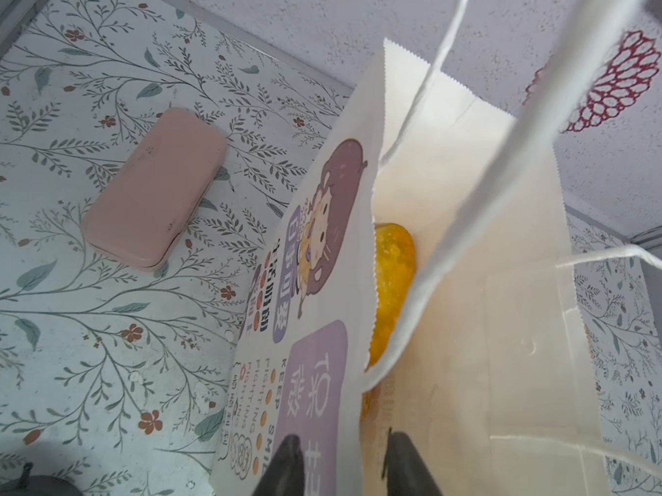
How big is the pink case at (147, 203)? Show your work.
Physical size ≈ 16.2 cm
Edges: (112, 255), (204, 121)
Apparent size = sqrt((204 - 112)^2 + (255 - 121)^2) = 163 px
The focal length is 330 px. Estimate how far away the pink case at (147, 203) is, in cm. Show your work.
Distance = focal length * physical size / apparent size = 330 * 16.2 / 163 = 32.8 cm
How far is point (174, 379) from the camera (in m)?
0.307
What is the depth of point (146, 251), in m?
0.307
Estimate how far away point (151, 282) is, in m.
0.324
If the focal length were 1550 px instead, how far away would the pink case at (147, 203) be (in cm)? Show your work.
Distance = focal length * physical size / apparent size = 1550 * 16.2 / 163 = 154.0 cm
